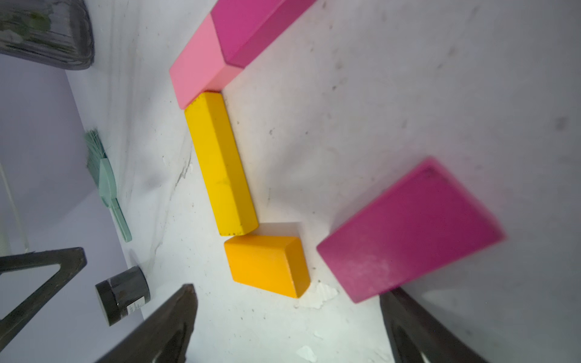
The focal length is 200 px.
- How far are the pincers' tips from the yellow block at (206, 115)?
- 0.108 m.
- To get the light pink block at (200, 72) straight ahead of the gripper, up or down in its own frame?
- Up.
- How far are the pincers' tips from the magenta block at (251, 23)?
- 0.119 m.
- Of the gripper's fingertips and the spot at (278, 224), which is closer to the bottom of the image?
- The gripper's fingertips.
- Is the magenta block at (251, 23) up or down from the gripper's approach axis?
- Up.
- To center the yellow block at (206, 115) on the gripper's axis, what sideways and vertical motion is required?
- Left: 0.052 m / up: 0.063 m.
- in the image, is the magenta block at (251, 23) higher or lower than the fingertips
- Higher.
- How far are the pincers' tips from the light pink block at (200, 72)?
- 0.127 m.
